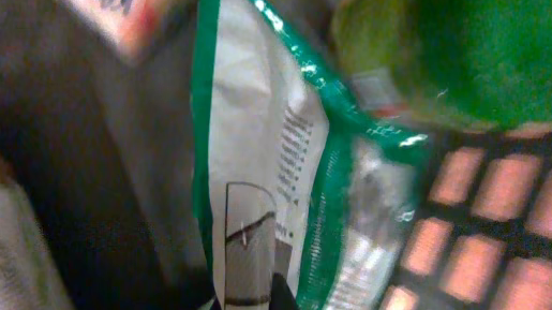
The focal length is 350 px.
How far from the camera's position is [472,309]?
0.462 feet

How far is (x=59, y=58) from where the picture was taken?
13.0 cm

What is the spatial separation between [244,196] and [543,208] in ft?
0.401

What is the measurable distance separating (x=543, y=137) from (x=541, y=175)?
0.016 metres

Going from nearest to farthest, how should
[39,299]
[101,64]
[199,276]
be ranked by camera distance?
[39,299] → [101,64] → [199,276]

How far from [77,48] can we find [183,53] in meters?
0.040

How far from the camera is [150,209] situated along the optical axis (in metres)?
0.146

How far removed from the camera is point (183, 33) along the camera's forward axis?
143 mm

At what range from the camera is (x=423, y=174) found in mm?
175

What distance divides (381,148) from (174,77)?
0.096 meters

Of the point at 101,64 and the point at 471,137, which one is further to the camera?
the point at 471,137

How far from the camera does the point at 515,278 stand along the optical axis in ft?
0.436

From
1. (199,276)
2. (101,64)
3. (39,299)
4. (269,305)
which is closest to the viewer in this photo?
(269,305)

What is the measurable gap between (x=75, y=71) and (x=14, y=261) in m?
0.072

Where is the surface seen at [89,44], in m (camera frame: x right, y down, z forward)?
(-0.072, -0.043, 0.133)

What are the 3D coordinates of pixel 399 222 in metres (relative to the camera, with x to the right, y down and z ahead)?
(0.061, 0.033, 0.173)

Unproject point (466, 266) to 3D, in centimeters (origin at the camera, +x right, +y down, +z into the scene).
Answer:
(8.1, 4.8, 14.9)

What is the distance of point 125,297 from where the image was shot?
146mm

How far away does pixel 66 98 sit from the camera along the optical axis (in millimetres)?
132

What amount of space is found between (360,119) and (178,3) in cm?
8.6

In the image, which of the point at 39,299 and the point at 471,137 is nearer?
the point at 39,299

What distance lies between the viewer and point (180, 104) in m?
0.146

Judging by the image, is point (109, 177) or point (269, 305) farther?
point (109, 177)
